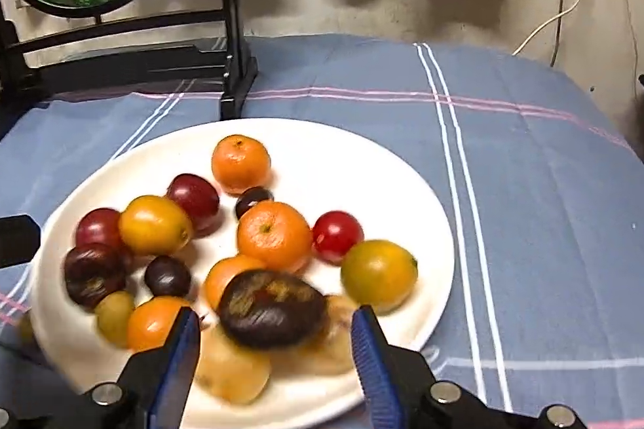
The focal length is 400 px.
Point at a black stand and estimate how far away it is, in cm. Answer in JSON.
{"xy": [230, 63], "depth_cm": 39.8}
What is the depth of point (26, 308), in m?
0.233
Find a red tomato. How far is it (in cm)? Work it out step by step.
Pixel: (336, 232)
Edges: (316, 254), (353, 216)
Size in pixels = sqrt((353 - 316)**2 + (254 - 216)**2) = 53 px
Real size ~ 3.0 cm
Distance from the camera = focal length * real size / size in pixels = 400 * 3.0 / 53 = 22.6 cm
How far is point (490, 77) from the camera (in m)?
0.413
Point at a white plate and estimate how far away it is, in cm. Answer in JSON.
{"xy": [325, 167], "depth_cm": 30.0}
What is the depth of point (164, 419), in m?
0.075
